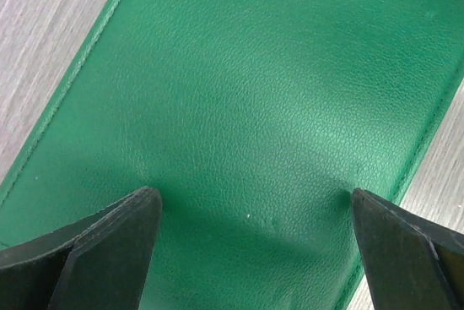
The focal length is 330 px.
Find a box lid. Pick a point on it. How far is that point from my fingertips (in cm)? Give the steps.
Where the fingertips would meet: pixel (255, 195), depth: about 14.9 cm
Box lid: pixel (271, 77), depth: about 15.6 cm
Ahead = object depth - fingertip depth = 15.6 - 14.9 = 0.7 cm
Right of the fingertips: about 0.7 cm
Down from the fingertips: about -5.5 cm
Straight-line distance = sqrt(ahead^2 + right^2 + down^2) = sqrt(0.7^2 + 0.7^2 + (-5.5)^2) = 5.6 cm
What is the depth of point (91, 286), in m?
0.088
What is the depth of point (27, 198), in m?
0.151
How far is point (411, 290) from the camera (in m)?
0.093
